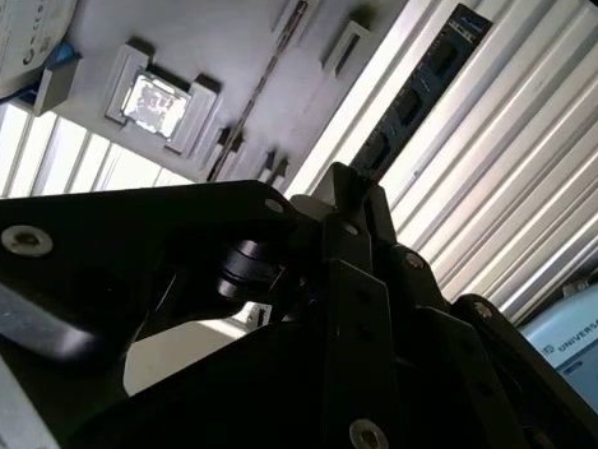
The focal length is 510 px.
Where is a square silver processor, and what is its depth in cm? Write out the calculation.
Pixel: (154, 103)
Edges: (129, 91), (181, 119)
Apparent size = √((181 − 129)² + (119 − 91)²) = 59 px
Real size ≈ 3.7 cm
Distance = focal length × real size / apparent size = 510 × 3.7 / 59 = 32.0 cm
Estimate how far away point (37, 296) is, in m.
0.065
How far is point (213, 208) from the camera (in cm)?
9.8
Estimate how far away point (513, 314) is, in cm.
43.7
